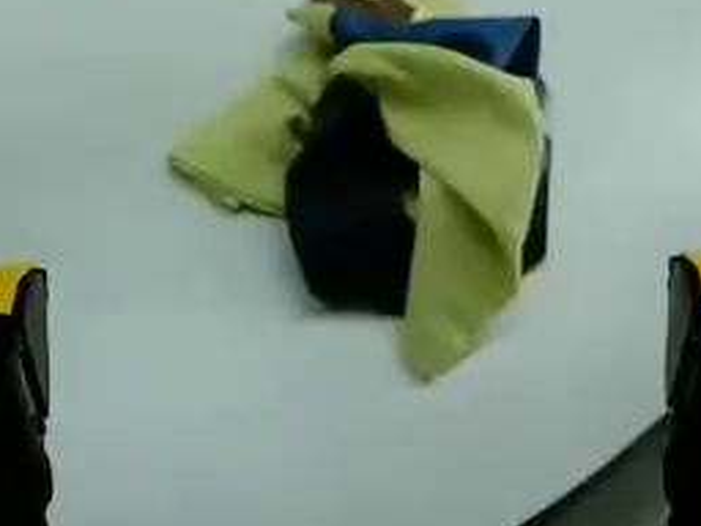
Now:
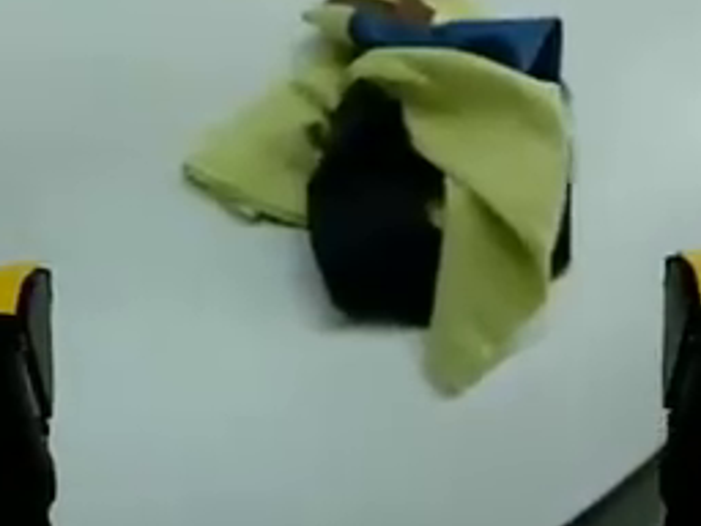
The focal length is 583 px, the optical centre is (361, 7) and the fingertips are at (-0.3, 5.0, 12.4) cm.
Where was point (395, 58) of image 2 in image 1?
[374, 54]
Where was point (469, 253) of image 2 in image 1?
[442, 245]
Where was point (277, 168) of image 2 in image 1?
[260, 161]
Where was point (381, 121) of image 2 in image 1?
[361, 116]
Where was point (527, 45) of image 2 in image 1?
[504, 42]
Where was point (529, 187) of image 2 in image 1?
[502, 180]
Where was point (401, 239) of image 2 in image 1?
[377, 231]
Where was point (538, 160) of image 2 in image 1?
[510, 153]
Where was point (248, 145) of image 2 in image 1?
[231, 138]
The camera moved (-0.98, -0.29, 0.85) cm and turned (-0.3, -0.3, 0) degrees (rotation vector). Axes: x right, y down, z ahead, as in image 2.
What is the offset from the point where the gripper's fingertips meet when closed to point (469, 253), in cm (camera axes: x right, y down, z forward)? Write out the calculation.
Match in image 1: (442, 245)
Lens distortion: too large to triangulate
Estimated depth ≈ 24.4 cm
Right of the camera ≈ 4.9 cm
Down from the camera ≈ 11.1 cm
Offset = (right, down, depth) − fingertips = (4.9, 11.1, 24.4) − (-0.3, 5.0, 12.4) = (5.2, 6.1, 12.0) cm
Is that point where the fingertips would close? no
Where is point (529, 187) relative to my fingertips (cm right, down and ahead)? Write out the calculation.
Match in image 1: (502, 180)
Lens distortion: too large to triangulate
Estimated depth ≈ 24.8 cm
Right of the camera ≈ 7.7 cm
Down from the camera ≈ 8.2 cm
Offset = (right, down, depth) − fingertips = (7.7, 8.2, 24.8) − (-0.3, 5.0, 12.4) = (8.0, 3.2, 12.4) cm
Is that point where the fingertips would close? no
